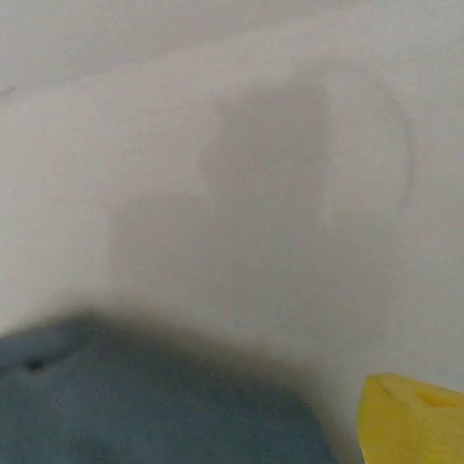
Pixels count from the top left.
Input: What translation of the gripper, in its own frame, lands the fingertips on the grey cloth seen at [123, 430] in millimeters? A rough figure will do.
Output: 16 millimetres to the left, 51 millimetres down, 35 millimetres forward
